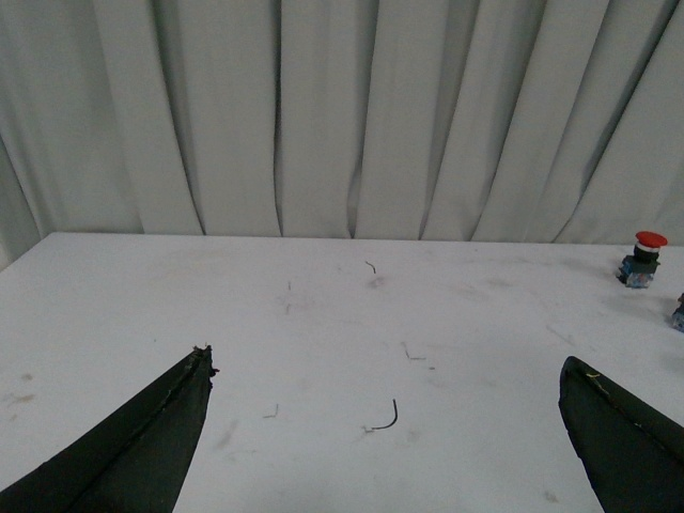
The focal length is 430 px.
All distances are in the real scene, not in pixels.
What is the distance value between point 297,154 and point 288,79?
10.1 cm

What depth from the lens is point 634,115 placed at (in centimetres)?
57.5

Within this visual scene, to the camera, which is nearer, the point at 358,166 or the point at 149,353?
the point at 149,353

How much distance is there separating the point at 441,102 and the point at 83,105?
0.479 metres

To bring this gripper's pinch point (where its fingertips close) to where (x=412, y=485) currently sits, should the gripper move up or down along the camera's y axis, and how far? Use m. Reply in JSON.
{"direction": "down", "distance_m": 0.158}

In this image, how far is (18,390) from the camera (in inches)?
16.18

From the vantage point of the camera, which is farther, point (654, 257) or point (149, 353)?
point (654, 257)

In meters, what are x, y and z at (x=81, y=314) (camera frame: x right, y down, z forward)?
(-0.317, 0.063, 0.514)

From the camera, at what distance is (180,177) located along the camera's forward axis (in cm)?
61.7

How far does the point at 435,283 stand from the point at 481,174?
18.0 centimetres

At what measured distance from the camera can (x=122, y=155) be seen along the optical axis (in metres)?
0.607

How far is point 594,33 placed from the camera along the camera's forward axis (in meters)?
0.510

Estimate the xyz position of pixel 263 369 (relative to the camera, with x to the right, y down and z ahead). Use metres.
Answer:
(-0.083, 0.112, 0.446)

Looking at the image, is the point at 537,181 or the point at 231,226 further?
the point at 231,226

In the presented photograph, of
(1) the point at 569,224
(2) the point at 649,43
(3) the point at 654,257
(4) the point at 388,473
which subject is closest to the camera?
(4) the point at 388,473

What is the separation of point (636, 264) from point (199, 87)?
0.641 metres

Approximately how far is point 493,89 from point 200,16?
37.8 cm

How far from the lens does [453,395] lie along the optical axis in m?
0.425

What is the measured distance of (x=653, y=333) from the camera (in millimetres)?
522

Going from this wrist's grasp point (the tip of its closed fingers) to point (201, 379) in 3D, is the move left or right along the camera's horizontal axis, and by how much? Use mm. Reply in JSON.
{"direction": "left", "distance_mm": 40}

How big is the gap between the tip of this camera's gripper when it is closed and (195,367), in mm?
42

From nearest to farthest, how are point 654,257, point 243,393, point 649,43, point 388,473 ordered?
point 388,473, point 243,393, point 649,43, point 654,257

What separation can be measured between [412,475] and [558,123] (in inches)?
19.12

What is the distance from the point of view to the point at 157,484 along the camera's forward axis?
0.078 m

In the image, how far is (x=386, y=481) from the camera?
344mm

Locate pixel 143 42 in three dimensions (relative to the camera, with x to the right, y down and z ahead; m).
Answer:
(-0.239, -0.265, 0.508)

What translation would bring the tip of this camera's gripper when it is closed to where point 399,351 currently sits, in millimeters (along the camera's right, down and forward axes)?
(55, 78, 377)
